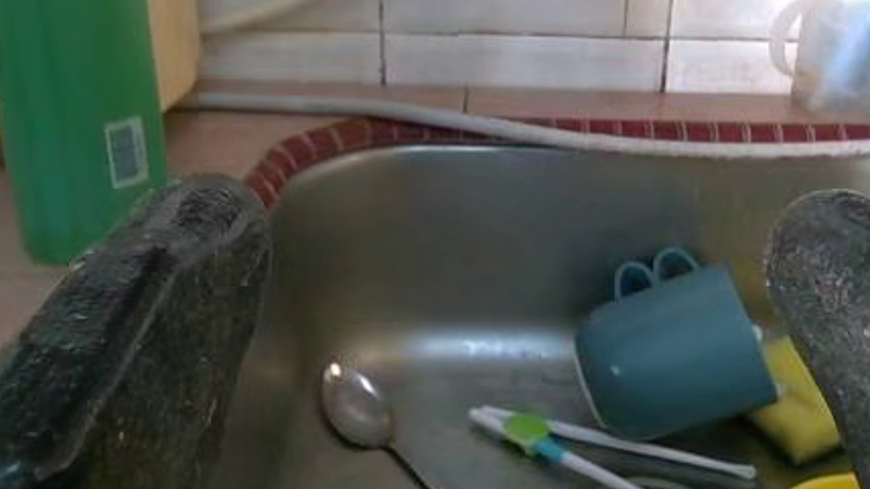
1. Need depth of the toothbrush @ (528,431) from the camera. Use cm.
45.8 centimetres
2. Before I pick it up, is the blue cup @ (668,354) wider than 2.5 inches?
yes
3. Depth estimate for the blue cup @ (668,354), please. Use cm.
42.6 centimetres
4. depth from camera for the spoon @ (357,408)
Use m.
0.465 metres
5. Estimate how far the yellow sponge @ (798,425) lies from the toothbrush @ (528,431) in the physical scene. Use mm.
148 millimetres
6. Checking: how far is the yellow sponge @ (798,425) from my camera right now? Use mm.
446 millimetres
